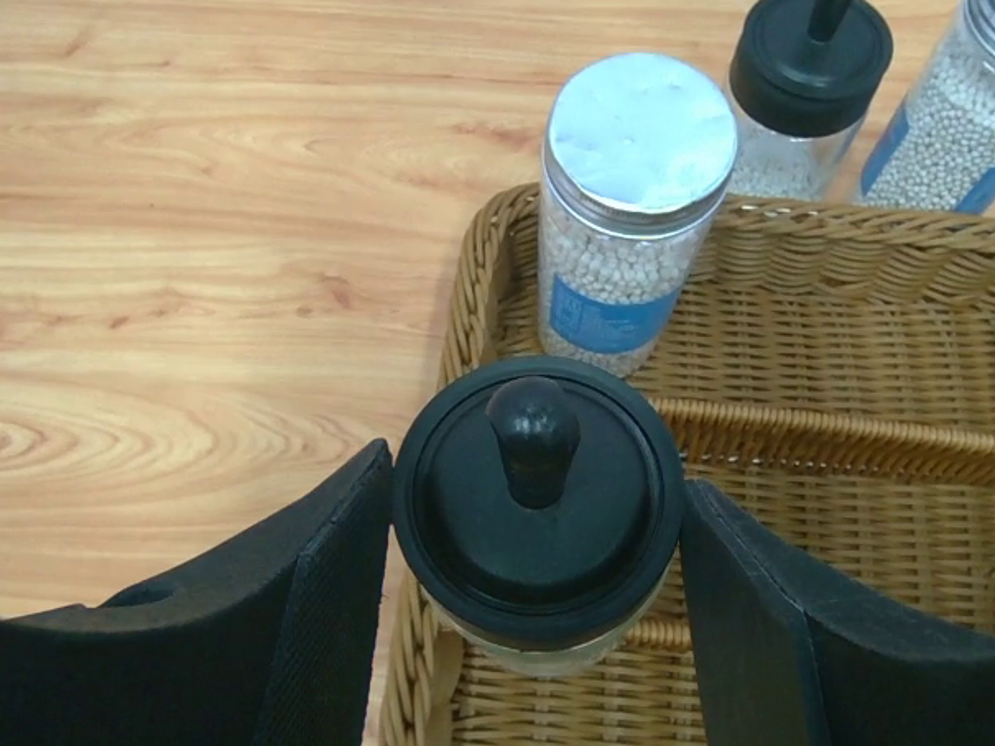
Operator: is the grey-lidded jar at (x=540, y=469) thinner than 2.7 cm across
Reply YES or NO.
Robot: NO
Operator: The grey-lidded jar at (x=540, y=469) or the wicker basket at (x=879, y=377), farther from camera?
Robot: wicker basket
